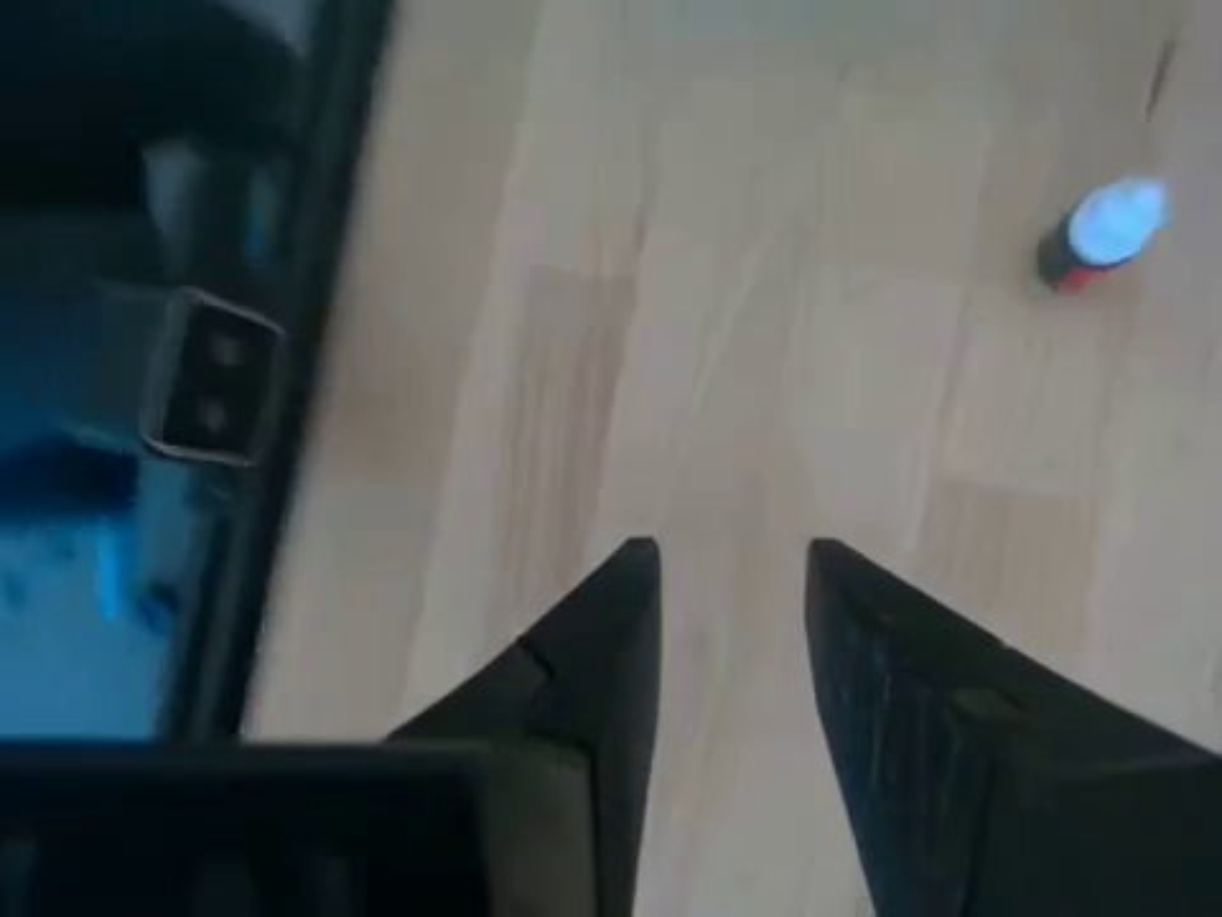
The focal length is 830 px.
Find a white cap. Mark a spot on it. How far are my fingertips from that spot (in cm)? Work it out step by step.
Where the fingertips would meet: pixel (726, 592), depth ≈ 10.9 cm
White cap: pixel (1118, 217), depth ≈ 20.2 cm
Forward = object depth - fingertip depth = 20.2 - 10.9 = 9.3 cm
Right of the fingertips ≈ 10.6 cm
Down from the fingertips ≈ -7.6 cm
Distance = sqrt(forward^2 + right^2 + down^2) = sqrt(9.3^2 + 10.6^2 + (-7.6)^2) = 16.0 cm
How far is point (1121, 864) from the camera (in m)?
0.05
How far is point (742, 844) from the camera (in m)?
0.23
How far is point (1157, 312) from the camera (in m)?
0.23
